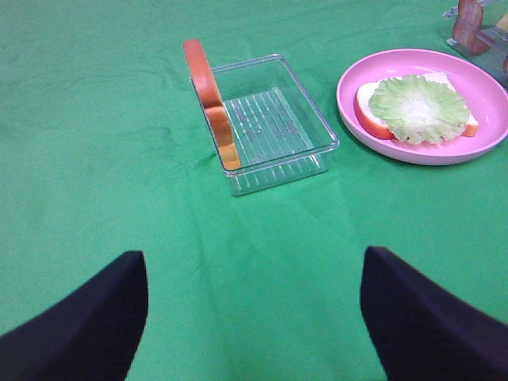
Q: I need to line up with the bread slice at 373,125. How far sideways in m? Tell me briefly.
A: Should be 0.154 metres to the right.
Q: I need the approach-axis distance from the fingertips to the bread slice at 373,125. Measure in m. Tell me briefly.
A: About 0.369 metres.
